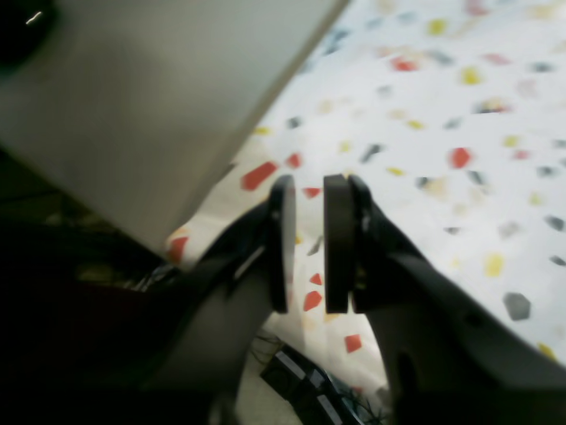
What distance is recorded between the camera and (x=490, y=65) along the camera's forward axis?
0.577 ft

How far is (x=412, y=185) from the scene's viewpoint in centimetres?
16.9

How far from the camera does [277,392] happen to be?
853mm

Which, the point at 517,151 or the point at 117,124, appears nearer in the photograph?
the point at 517,151

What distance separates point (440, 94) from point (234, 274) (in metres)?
0.165

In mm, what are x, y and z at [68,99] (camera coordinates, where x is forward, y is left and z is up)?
(211, 131, 69)

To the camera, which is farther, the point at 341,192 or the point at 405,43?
the point at 405,43

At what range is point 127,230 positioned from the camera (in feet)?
0.619

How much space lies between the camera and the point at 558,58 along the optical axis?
171 mm

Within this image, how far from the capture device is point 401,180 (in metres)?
0.170

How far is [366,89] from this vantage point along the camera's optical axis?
18.0cm

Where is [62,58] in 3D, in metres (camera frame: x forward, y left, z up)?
(0.218, 0.138, 0.097)

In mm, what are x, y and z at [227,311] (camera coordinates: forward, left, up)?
(75, 12, -23)

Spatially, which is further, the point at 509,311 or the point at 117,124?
the point at 117,124

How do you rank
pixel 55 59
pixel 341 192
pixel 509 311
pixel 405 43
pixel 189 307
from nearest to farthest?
pixel 189 307 < pixel 341 192 < pixel 509 311 < pixel 405 43 < pixel 55 59

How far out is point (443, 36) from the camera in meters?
0.182

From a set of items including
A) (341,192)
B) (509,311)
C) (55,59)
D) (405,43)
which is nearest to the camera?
(341,192)

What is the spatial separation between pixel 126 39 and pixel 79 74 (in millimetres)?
36

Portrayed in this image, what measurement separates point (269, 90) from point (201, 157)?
0.186 ft

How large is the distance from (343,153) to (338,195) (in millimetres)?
83

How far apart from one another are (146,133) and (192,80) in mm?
43

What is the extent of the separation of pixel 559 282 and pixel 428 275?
0.134 m

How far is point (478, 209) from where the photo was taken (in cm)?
16.1
